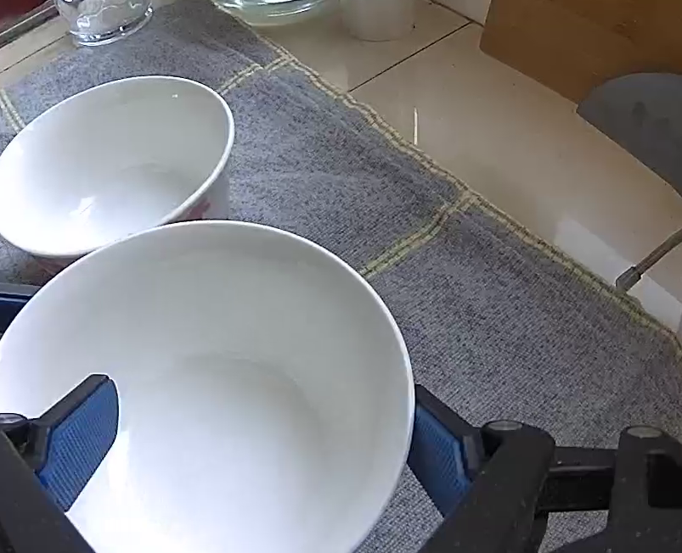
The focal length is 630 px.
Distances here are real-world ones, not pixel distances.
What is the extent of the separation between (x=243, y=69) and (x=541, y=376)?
0.237 meters

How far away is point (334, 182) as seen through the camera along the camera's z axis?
0.294m

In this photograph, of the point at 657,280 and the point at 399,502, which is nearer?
the point at 399,502

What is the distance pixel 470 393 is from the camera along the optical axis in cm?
23.2

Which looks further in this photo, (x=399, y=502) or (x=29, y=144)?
(x=29, y=144)

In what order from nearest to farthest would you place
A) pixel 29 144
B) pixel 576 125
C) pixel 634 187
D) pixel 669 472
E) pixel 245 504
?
pixel 669 472
pixel 245 504
pixel 29 144
pixel 634 187
pixel 576 125

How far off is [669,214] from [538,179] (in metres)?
0.069

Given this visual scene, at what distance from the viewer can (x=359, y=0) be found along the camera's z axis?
0.354 m

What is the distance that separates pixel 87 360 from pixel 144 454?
3.0cm

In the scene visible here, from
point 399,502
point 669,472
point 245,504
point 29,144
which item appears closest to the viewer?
point 669,472

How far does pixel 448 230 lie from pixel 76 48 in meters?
0.290

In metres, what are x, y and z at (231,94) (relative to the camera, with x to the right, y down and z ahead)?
(-0.060, -0.101, 0.339)

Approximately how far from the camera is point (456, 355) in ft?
0.799

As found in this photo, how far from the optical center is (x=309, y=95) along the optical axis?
1.095 ft

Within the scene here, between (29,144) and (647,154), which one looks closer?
(647,154)

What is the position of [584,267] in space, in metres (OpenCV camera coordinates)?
(0.107, -0.003, 0.263)

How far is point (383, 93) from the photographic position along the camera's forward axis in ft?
1.118

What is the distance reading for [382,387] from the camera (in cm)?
14.1

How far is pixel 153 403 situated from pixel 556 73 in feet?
0.667

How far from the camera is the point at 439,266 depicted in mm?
268

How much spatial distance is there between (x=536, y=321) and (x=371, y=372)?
12.5 centimetres

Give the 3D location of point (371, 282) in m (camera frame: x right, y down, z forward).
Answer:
(0.013, 0.003, 0.266)

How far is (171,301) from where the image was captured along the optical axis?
16.7 cm
